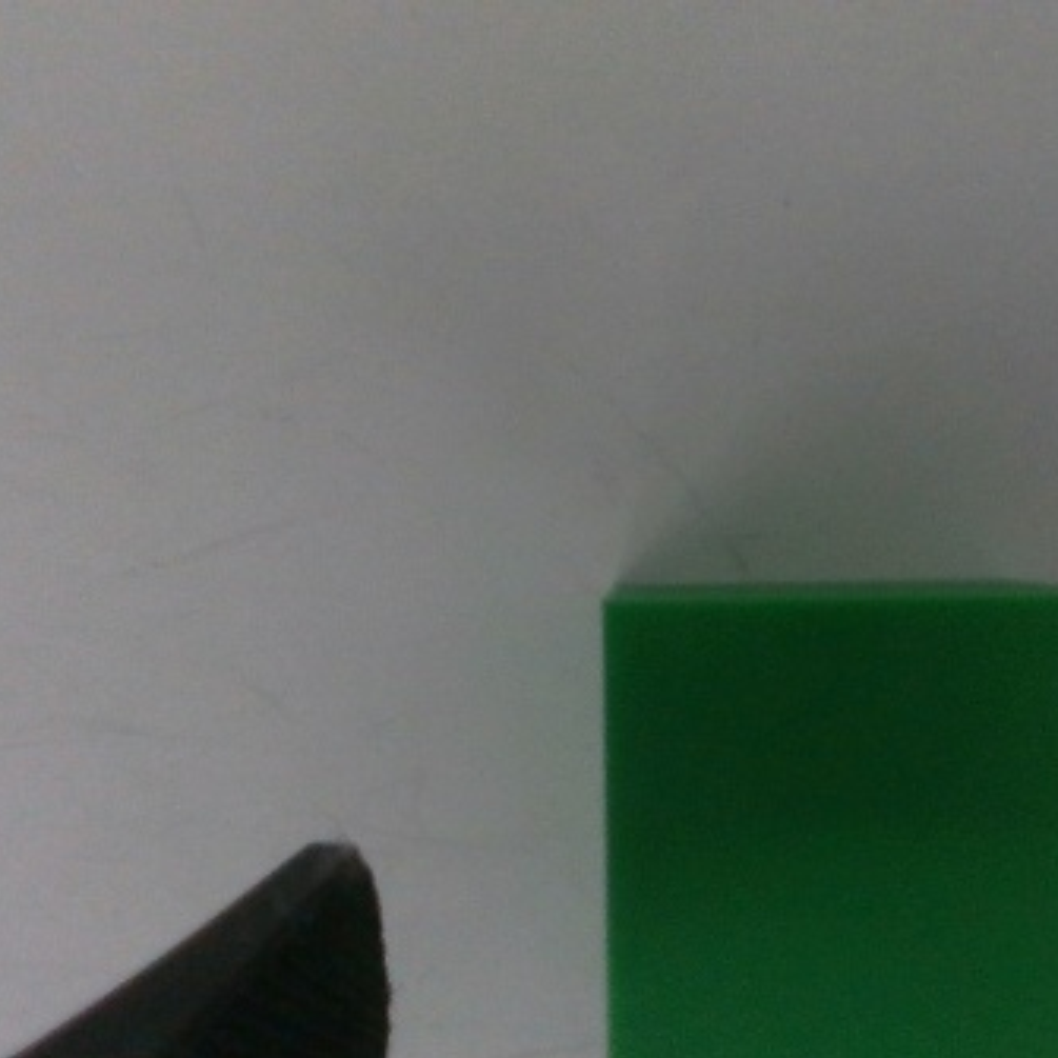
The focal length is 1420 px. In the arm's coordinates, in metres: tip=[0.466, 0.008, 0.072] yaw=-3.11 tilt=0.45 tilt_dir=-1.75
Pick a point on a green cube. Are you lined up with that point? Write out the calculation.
Green cube: pixel (876, 854)
Spot straight below the gripper: (793, 948)
Error right in the image ≈ 0.007 m
Error up in the image ≈ 0.008 m
Image right, in the arm's axes = (cos(yaw), sin(yaw)) = (cos(-3.11), sin(-3.11)) = (-1.000, -0.032)
Image up, in the arm's axes = (-sin(yaw), cos(yaw)) = (0.032, -1.000)
Move = error right × image right + error up × image up = 0.007 × (-1.000, -0.032) + 0.008 × (0.032, -1.000) = (-0.007, -0.008) m
Goal = tip + move = (0.466, 0.008) + (-0.007, -0.008) = (0.459, 0.000) m
Length of the move = √((-0.007)² + (-0.008)²) = 0.011 m
Lined up (within 0.02 m)? 0.011 < 0.02, so yes
